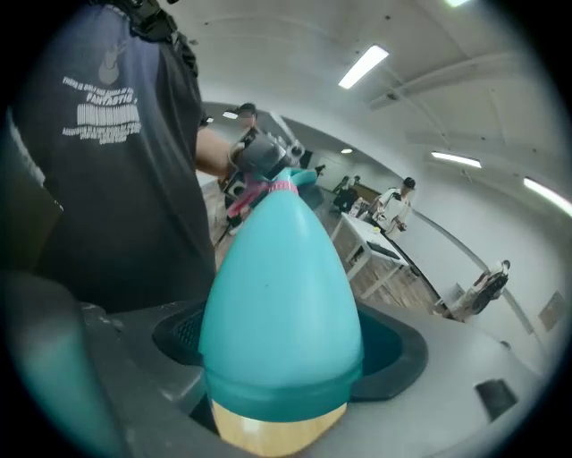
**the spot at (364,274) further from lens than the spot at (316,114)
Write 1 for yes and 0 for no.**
0

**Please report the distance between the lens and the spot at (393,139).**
3.03 meters

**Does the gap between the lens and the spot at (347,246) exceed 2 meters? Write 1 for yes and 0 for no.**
1

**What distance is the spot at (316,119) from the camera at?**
3.06 meters

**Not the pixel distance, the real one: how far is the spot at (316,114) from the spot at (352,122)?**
1.04 meters

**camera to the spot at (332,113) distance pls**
2.93 meters

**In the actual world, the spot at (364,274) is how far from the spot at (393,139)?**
4.11 meters

